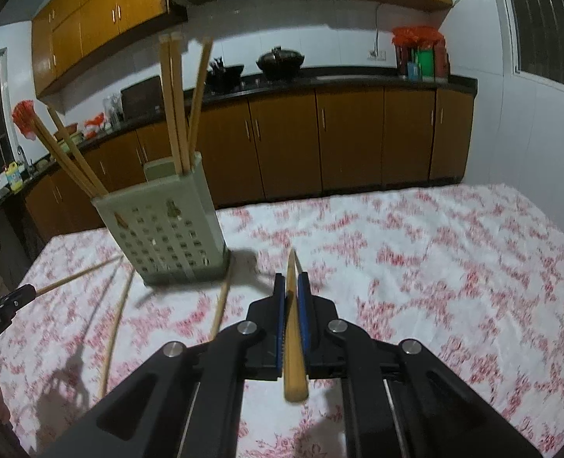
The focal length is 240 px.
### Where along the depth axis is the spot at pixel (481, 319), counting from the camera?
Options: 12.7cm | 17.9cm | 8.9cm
17.9cm

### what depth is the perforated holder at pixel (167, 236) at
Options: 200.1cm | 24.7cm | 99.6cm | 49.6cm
24.7cm

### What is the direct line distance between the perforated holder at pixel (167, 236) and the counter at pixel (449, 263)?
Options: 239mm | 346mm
346mm

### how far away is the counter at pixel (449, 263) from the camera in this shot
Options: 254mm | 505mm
254mm

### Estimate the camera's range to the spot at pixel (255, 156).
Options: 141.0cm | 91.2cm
141.0cm

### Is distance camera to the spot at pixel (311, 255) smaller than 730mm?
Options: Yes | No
Yes

